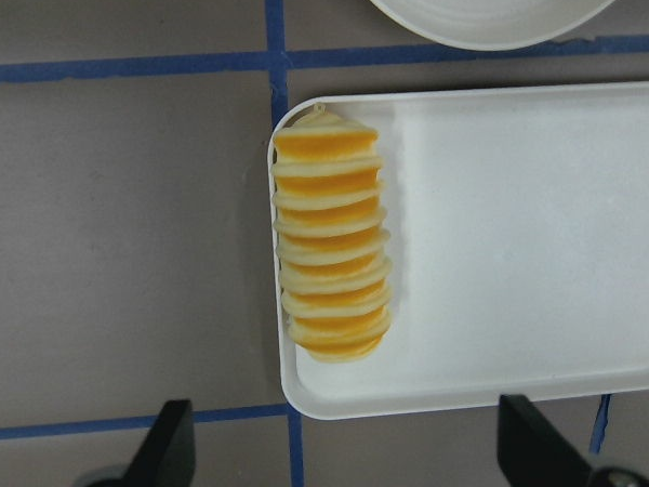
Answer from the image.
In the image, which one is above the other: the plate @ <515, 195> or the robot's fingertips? the plate @ <515, 195>
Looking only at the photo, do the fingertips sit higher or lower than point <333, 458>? higher
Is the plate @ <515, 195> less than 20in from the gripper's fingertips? yes
